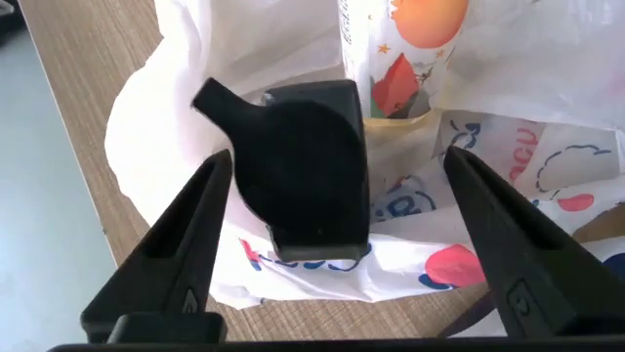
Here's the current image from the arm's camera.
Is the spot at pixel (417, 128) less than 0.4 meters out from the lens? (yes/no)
yes

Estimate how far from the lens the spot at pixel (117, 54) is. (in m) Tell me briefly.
Estimated at 0.282 meters.

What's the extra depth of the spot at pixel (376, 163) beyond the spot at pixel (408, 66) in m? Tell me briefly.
Roughly 0.044 meters.

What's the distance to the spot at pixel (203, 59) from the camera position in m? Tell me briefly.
0.194 meters or so.

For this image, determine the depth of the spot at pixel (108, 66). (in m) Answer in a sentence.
It's roughly 0.277 meters from the lens.

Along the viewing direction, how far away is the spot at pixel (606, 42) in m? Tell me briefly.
Roughly 0.173 meters.

